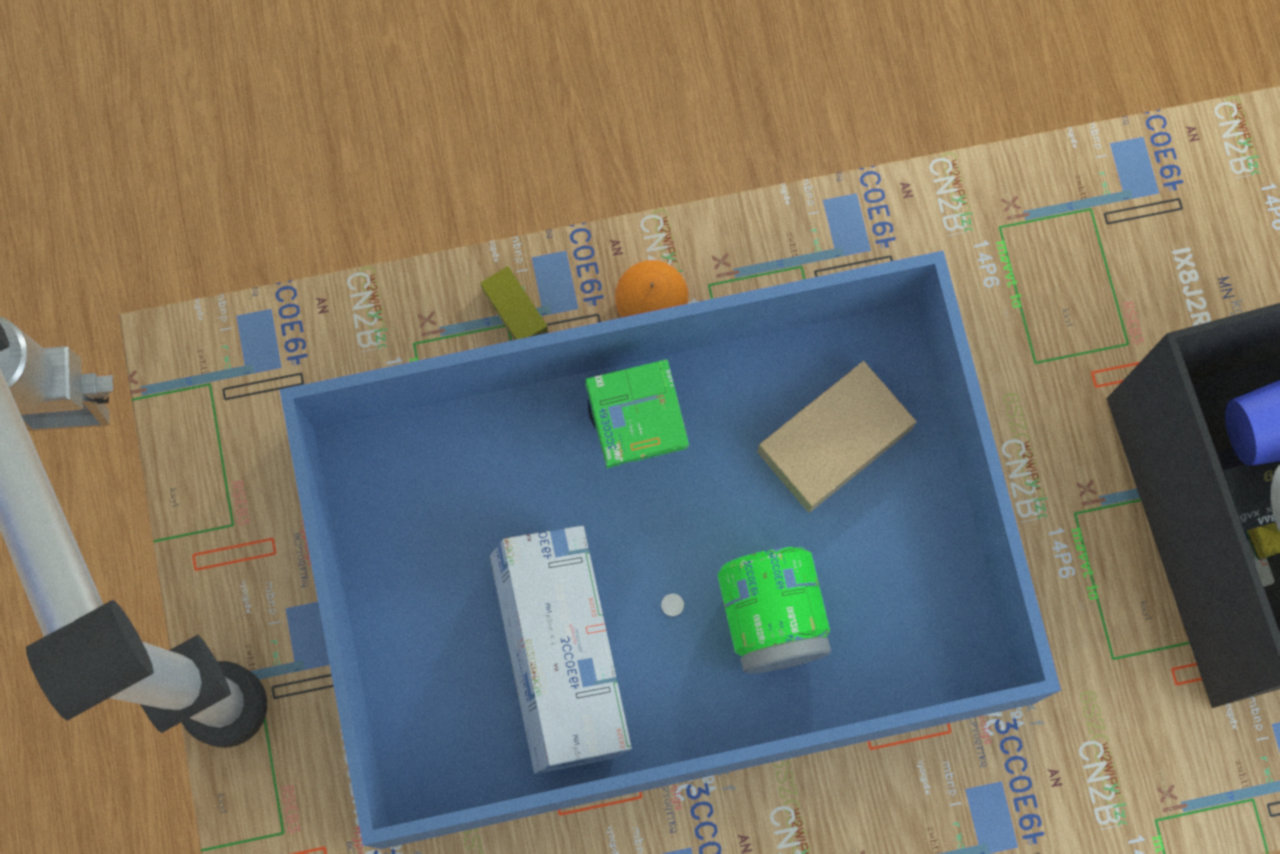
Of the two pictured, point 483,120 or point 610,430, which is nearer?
point 610,430

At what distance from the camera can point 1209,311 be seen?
1895 millimetres

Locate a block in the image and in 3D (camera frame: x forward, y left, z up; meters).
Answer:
(513,305), at (1.873, 0.118, 0.114)

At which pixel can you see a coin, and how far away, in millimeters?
[672, 605], 1825 millimeters

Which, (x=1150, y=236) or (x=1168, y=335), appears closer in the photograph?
(x=1168, y=335)

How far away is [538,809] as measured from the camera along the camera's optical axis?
1.713 m

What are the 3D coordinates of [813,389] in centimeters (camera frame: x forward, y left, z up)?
(187.4, -16.2, 3.5)

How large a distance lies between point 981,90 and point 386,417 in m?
1.253

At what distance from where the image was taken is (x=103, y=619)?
1303 millimetres

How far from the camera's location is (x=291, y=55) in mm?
2801

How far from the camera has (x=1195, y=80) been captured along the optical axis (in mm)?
2794

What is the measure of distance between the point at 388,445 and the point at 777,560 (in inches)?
15.12

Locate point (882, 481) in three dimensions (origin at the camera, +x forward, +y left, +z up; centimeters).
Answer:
(185.4, -22.5, -5.0)

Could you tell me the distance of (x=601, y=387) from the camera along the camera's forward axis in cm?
177.2

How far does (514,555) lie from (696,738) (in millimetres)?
236

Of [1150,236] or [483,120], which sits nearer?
[1150,236]

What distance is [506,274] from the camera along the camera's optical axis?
6.168ft

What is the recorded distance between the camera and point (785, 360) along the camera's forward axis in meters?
1.881

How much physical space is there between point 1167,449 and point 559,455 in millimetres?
546
